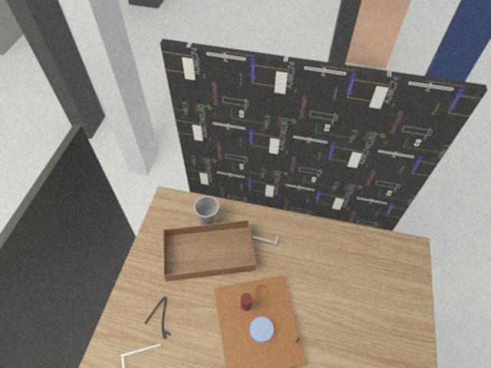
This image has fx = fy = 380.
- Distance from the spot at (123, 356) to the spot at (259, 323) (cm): 29
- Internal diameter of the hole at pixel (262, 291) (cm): 3
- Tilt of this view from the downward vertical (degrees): 35
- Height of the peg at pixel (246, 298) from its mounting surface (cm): 5
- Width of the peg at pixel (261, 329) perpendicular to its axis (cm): 5
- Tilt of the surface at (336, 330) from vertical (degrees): 90
